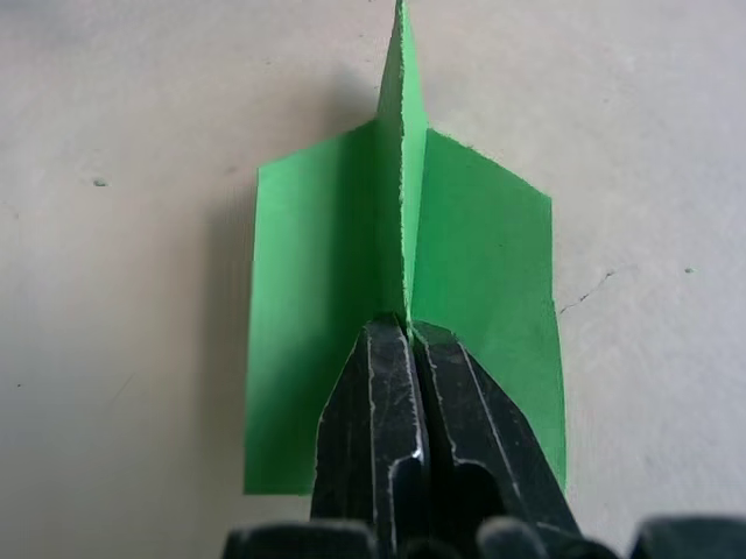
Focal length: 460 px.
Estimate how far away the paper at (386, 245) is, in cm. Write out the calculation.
True size ≈ 8.1 cm
Edge pixels: (255, 250), (551, 241)
Size in the image = √((551 - 255)² + (250 - 241)²) = 296 px
Distance = focal length · true size / size in the image = 460 · 8.1 / 296 = 12.6 cm
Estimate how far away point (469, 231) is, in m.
0.122
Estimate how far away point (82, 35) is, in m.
0.183
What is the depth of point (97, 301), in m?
0.124
